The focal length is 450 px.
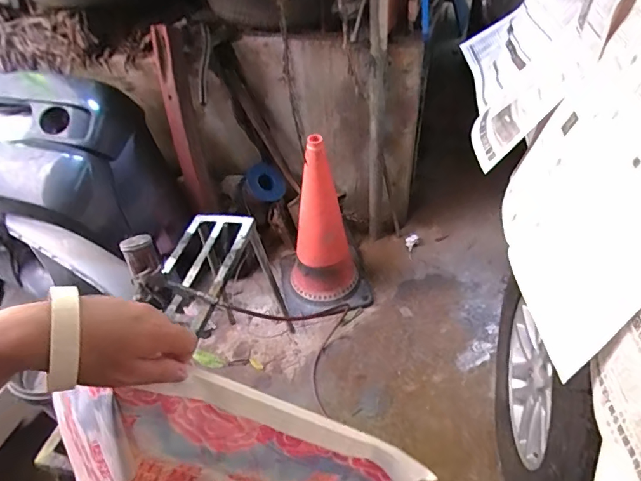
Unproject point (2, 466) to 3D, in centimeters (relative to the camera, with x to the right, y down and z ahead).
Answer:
(-103.3, 73.2, 145.8)

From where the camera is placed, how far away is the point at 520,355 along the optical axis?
1.444 m

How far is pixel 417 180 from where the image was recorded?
8.567 ft

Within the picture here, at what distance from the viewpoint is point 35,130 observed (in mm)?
1603

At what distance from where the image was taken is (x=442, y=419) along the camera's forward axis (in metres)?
1.559

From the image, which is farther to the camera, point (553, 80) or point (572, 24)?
point (572, 24)

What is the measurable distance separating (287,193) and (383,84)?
2.389 feet

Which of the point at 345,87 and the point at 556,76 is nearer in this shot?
the point at 556,76

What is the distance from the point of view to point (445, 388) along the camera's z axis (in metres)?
1.639

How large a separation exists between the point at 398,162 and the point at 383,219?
0.289 m

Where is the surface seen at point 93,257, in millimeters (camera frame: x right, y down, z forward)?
(-865, 64, 1713)

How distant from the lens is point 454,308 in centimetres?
193.9

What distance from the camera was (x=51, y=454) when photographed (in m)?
0.938

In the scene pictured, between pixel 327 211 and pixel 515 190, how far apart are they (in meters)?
0.769

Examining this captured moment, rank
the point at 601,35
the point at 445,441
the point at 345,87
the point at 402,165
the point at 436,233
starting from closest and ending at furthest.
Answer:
the point at 601,35 < the point at 445,441 < the point at 345,87 < the point at 402,165 < the point at 436,233

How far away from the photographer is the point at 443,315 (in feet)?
6.304

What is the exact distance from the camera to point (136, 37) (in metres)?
2.060

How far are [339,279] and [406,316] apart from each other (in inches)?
13.16

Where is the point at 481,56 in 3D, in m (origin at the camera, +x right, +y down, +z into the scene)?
(0.542, -0.621, 1.514)

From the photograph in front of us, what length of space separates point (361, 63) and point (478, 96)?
560 mm

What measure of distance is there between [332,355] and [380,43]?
1.214 meters

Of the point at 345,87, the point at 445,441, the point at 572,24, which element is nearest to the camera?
the point at 572,24

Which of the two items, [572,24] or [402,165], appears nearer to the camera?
[572,24]
